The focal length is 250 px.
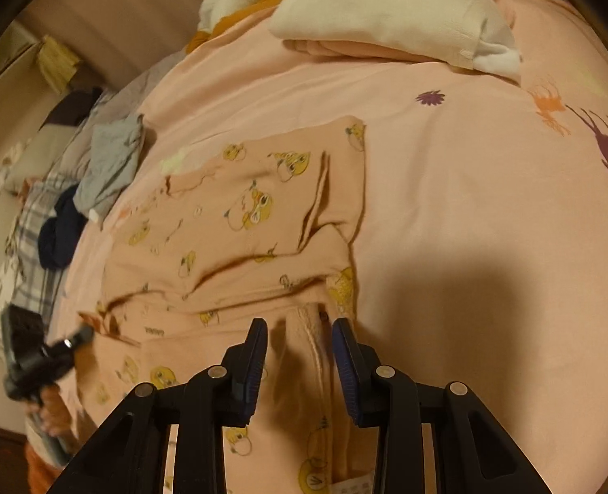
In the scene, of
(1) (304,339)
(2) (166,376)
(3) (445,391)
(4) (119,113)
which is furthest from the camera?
(4) (119,113)

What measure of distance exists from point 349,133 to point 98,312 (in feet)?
1.218

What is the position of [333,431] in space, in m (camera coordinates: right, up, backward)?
(0.015, -0.090, -0.097)

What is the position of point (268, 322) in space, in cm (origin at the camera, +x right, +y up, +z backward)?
(-2.0, -4.3, -13.8)

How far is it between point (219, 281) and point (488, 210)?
17.9cm

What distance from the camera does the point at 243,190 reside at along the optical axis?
19.8 centimetres

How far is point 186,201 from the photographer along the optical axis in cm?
25.2

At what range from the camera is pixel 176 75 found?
0.374 meters

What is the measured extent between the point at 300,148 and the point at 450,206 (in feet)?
0.386

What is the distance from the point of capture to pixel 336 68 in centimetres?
24.3

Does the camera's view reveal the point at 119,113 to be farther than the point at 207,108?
Yes

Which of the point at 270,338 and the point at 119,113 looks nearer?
the point at 270,338

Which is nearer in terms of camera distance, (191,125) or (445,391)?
(445,391)

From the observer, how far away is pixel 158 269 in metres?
0.206

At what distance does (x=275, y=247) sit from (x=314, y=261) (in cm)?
2.5

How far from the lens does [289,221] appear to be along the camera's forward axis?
0.482 ft

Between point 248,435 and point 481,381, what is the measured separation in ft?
0.419

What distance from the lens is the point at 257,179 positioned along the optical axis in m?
0.193

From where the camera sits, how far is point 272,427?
0.351ft

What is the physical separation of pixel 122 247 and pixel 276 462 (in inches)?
10.81

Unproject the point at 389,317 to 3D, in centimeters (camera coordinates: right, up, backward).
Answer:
(4.3, -3.5, -11.6)

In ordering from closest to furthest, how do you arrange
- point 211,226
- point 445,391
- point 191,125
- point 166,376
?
point 445,391
point 166,376
point 211,226
point 191,125

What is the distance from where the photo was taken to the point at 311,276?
0.127 m
